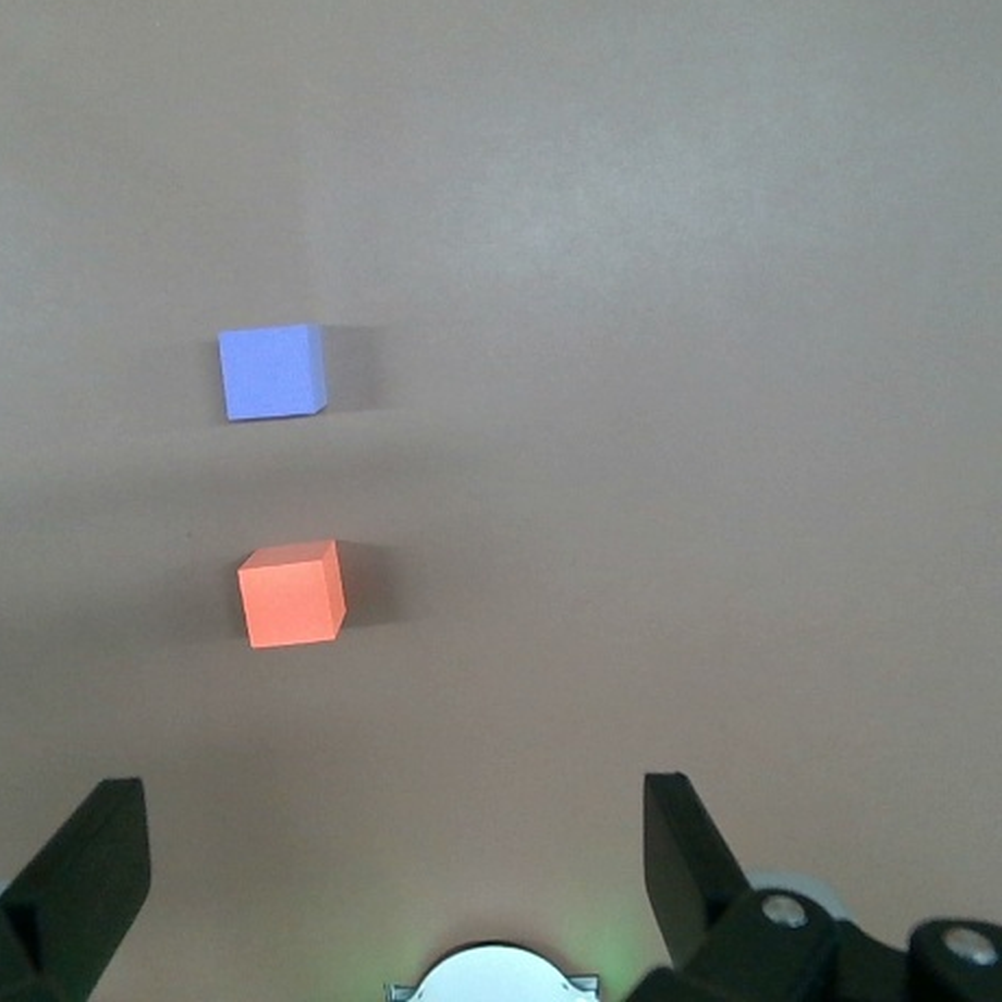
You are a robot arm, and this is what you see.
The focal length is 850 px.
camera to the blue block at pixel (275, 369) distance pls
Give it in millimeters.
Approx. 572 millimeters.

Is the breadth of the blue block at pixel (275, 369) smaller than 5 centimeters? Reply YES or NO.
NO.

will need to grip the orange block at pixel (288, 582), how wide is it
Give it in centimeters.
Approx. 7.2 centimeters.

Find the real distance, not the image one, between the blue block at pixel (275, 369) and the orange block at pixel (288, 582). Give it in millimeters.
Approx. 152 millimeters.

